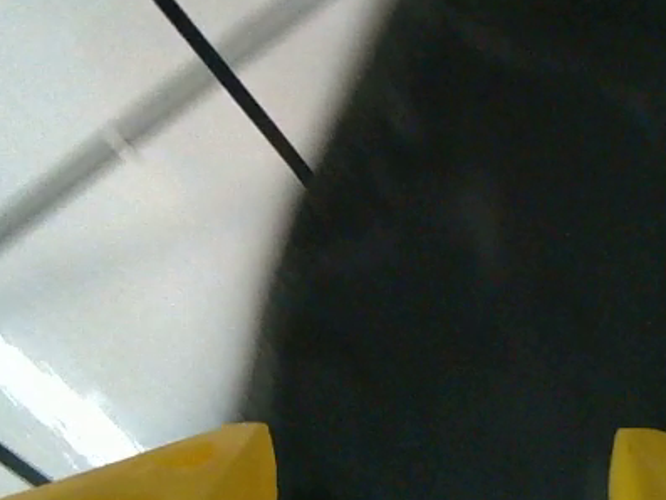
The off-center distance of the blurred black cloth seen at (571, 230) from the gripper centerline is 4.0 cm right.
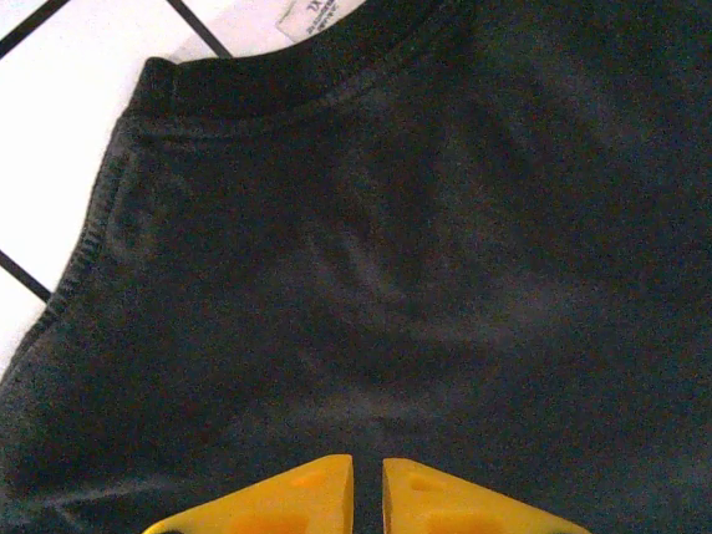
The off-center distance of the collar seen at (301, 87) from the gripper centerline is 2.3 cm left.
